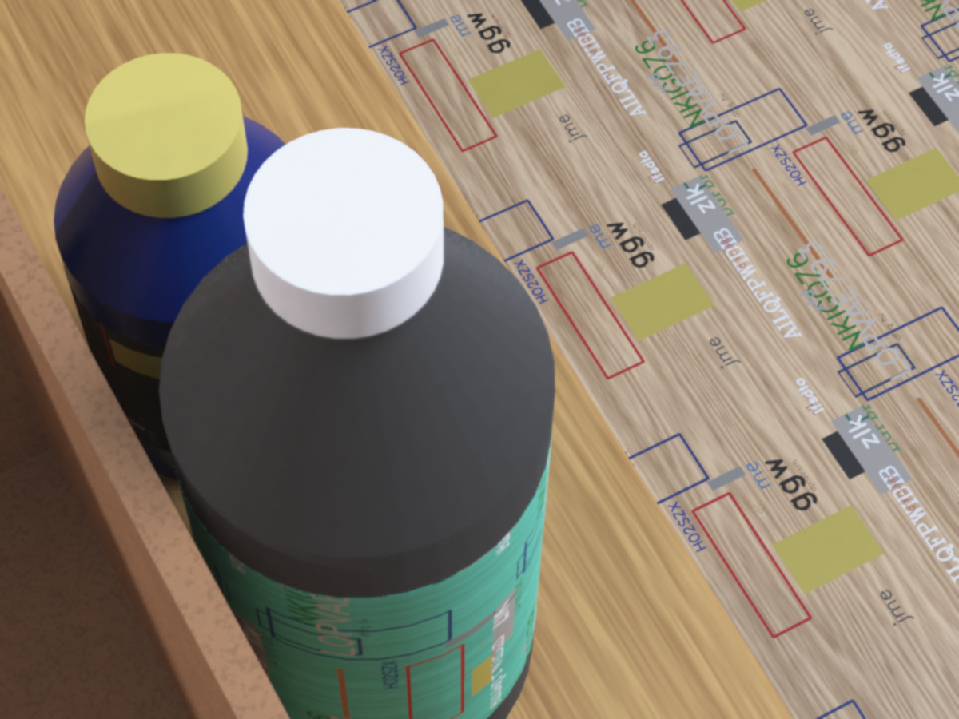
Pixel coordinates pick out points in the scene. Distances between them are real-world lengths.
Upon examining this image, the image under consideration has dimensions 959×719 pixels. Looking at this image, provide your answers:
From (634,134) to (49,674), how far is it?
0.954 metres

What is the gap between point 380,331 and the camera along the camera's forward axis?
31.6 cm

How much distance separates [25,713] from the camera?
1.473ft

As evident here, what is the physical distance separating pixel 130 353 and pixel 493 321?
0.115 meters

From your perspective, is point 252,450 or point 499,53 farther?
point 499,53

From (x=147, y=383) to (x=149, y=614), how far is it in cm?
5.2

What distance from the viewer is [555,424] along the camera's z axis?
0.488 meters

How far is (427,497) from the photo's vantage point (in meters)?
0.338

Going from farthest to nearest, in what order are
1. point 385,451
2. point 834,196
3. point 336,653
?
point 834,196 > point 336,653 > point 385,451

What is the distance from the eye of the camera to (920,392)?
4.163ft

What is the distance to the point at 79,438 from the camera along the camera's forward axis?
372 mm

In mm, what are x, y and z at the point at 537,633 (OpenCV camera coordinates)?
(13, 61, 462)

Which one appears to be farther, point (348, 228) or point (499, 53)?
point (499, 53)

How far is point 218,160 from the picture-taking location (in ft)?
1.290

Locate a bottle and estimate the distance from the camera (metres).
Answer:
[366,439], 0.330 metres

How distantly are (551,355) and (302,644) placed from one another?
0.237ft

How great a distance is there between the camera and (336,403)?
32.7cm

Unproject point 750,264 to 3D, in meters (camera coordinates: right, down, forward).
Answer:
(0.172, -0.060, 1.313)
